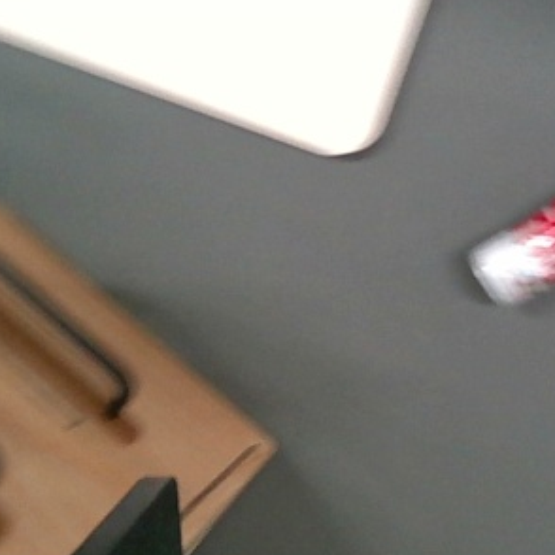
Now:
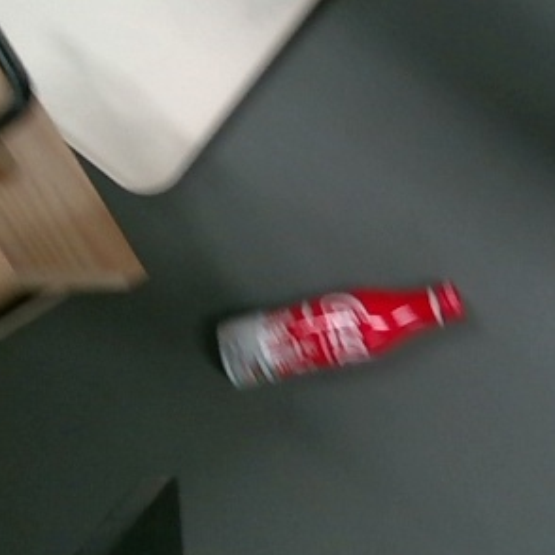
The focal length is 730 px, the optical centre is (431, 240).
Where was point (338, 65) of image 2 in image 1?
out of view
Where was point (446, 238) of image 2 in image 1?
out of view
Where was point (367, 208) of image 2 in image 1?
out of view
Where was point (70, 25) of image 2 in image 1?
[227, 15]
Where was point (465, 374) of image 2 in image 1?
out of view
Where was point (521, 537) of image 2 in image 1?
out of view
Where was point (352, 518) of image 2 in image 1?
out of view
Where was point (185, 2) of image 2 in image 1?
out of view
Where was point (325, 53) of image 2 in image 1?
out of view
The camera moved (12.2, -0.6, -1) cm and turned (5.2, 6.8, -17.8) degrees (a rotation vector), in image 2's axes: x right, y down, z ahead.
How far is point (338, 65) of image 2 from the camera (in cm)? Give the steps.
In image 1: out of view, so can't triangulate
Estimated depth ≈ 61.4 cm
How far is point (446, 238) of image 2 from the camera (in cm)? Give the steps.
In image 1: out of view, so can't triangulate
Estimated depth ≈ 61.3 cm
